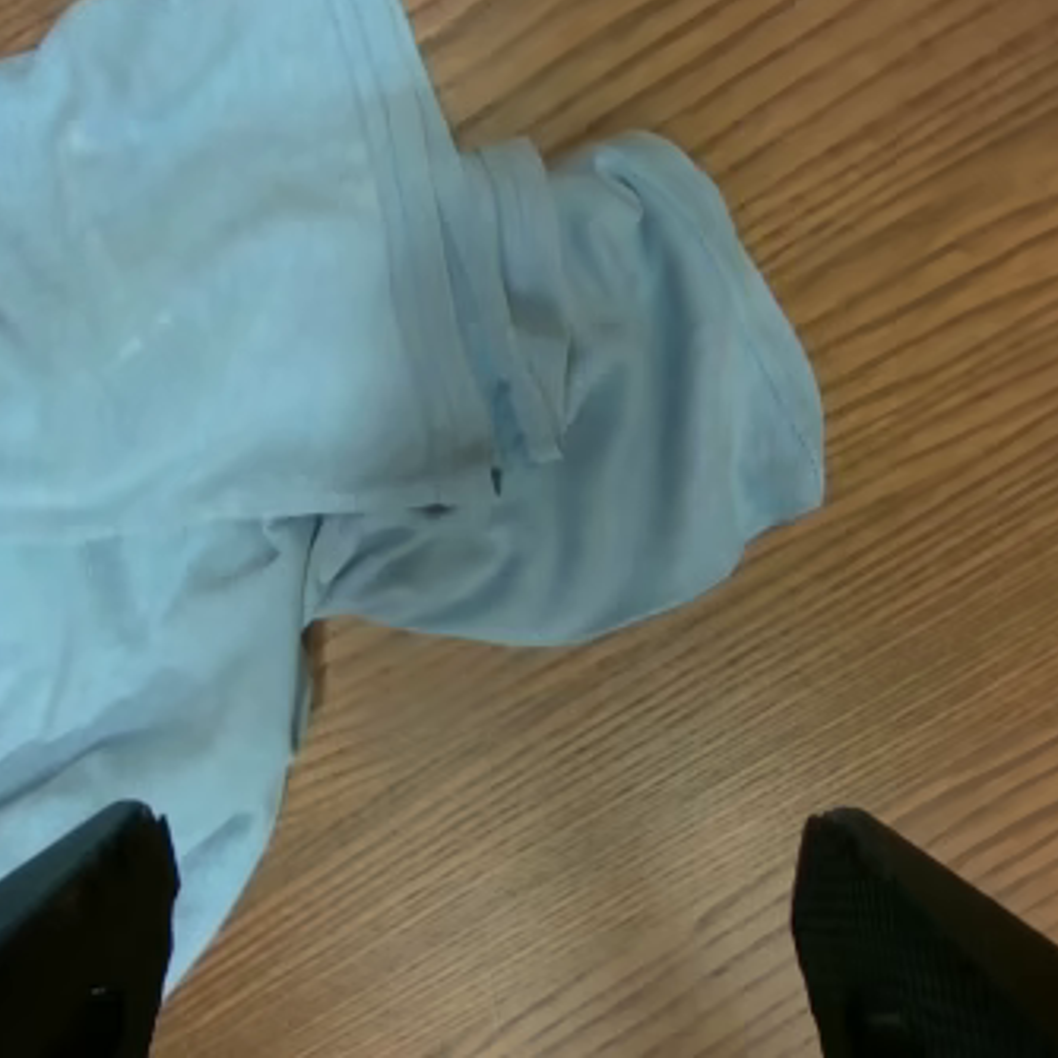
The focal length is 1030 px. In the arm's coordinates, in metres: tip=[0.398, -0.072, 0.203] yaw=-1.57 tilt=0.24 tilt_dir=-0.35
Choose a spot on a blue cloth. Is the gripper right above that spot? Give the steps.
Blue cloth: pixel (99, 372)
Spot straight below the gripper: (426, 456)
Offset right in the picture ≈ -0.092 m
Offset up in the picture ≈ 0.025 m
Picture right, in the arm's axes = (cos(yaw), sin(yaw)) = (cos(-1.57), sin(-1.57)) = (0.001, -1.000)
Picture up, in the arm's axes = (-sin(yaw), cos(yaw)) = (1.000, 0.001)
Move = offset right × picture right + offset up × picture up = -0.092 × (0.001, -1.000) + 0.025 × (1.000, 0.001) = (0.025, 0.092) m
Goal = tip + move = (0.398, -0.072) + (0.025, 0.092) = (0.423, 0.020) m
Distance to move = √(0.025² + 0.092²) = 0.095 m
Lined up (within 0.02 m)? 0.095 ≥ 0.02, so no
